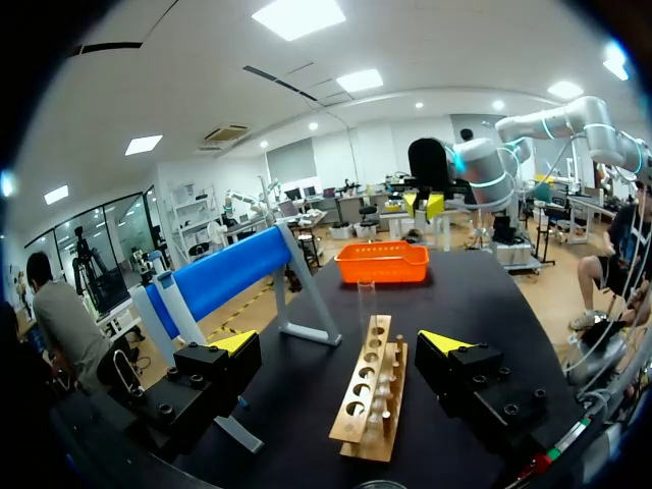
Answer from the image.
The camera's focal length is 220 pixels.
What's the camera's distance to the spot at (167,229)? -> 355.8 cm.
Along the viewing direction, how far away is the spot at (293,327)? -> 50.4 cm.
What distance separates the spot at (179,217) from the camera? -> 365.0 cm.
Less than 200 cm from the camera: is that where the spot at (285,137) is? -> No.
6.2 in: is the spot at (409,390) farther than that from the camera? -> Yes.
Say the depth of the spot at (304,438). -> 23.8 cm.
